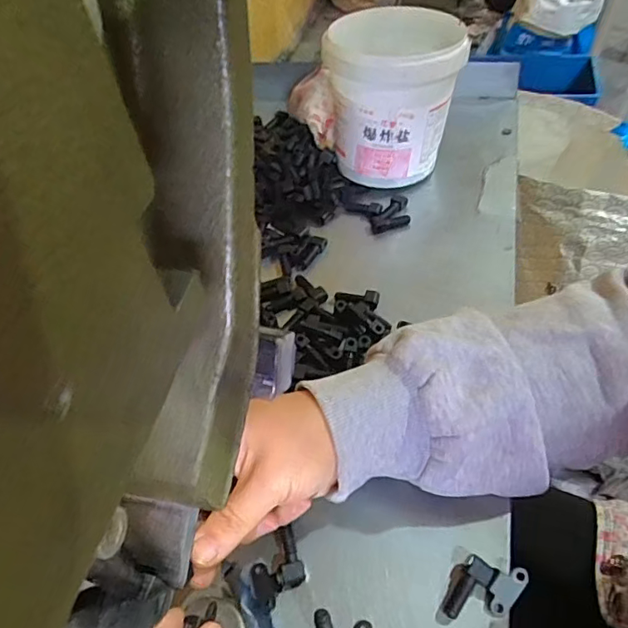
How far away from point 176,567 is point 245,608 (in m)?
0.122

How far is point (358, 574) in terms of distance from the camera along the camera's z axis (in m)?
0.303

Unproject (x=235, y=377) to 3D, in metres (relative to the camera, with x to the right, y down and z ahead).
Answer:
(-0.024, 0.020, 0.160)

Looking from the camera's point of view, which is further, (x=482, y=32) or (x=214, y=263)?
(x=482, y=32)

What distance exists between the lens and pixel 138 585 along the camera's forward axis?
185 millimetres

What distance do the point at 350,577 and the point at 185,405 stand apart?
201 millimetres

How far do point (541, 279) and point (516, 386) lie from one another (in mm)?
488

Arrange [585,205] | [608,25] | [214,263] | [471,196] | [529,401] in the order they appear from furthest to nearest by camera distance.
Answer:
[608,25]
[585,205]
[471,196]
[529,401]
[214,263]

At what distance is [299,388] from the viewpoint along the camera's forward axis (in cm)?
30.5

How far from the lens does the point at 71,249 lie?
0.082 metres

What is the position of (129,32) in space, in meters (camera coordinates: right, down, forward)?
(-0.046, -0.070, 0.132)

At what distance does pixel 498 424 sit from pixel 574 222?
455 mm

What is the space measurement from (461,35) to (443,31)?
0.017m

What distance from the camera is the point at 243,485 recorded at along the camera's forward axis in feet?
0.852

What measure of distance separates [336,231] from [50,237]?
42.9 centimetres

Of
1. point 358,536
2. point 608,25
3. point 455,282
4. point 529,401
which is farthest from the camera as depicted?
point 608,25

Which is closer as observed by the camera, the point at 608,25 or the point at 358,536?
the point at 358,536

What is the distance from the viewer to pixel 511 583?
0.939 feet

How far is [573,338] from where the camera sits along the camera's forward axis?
305mm

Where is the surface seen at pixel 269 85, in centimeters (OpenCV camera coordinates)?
(-5.5, -27.9, 65.4)

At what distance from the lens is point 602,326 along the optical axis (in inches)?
12.09

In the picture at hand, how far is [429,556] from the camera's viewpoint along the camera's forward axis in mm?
307

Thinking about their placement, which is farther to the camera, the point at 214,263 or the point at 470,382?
the point at 470,382
